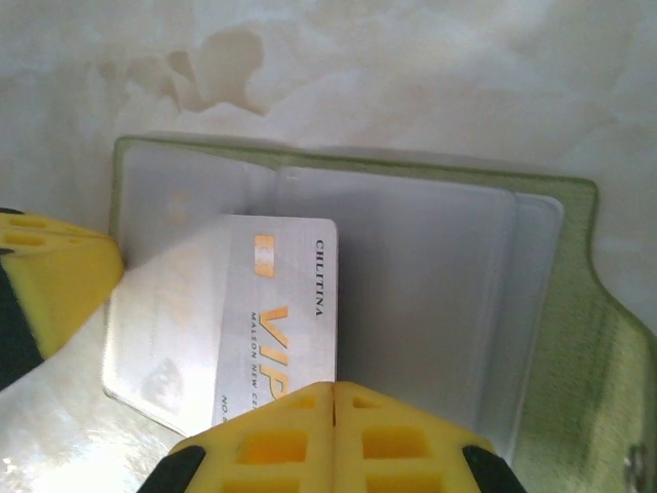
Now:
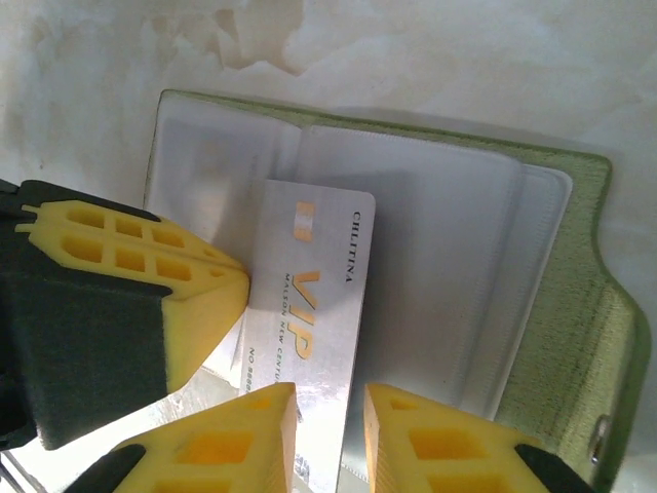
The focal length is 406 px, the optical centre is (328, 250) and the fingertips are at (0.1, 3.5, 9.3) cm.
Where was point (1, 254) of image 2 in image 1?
out of view
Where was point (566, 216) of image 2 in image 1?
[560, 240]
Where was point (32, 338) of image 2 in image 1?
out of view
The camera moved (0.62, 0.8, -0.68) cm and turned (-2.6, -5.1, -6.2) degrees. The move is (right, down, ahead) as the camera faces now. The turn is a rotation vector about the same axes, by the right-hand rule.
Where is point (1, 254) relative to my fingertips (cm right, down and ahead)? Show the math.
Match in image 1: out of view, so can't triangulate
Depth ≈ 8.7 cm
Right of the camera = (x - centre x) × depth / focal length = (1 - 328) × 8.7 / 406 = -7.0 cm
Down from the camera = (y - centre y) × depth / focal length = (254 - 250) × 8.7 / 406 = 0.1 cm
Offset = (right, down, depth) - fingertips = (-7.0, 0.1, 8.7) - (0.1, 3.5, 9.3) = (-7.1, -3.4, -0.6) cm
Is that point where the fingertips would close? no
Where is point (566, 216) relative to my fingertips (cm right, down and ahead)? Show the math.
Match in image 1: (560, 240)
Lens distortion: small
Without the rotation = (560, 240) rotated by (2.6, 5.1, 6.2) degrees = (612, 249)
Disparity in x = 612 - 566 = 46 px
Pixels from centre = 612 - 328 = 284 px
Depth = (focal length × move right - pixels from centre × move ahead) / disparity = (406 × 0.62 - 284 × (-0.68)) / 46 = (251.72 - (-193.12)) / 46 = 444.84 / 46 = 9.7 cm
Right of the camera = (x - centre x) × depth / focal length = (566 - 328) × 9.7 / 406 = 5.7 cm
Down from the camera = (y - centre y) × depth / focal length = (216 - 250) × 9.7 / 406 = -0.8 cm
Offset = (right, down, depth) - fingertips = (5.7, -0.8, 9.7) - (0.1, 3.5, 9.3) = (5.6, -4.3, 0.4) cm
Is that point where the fingertips would close? no
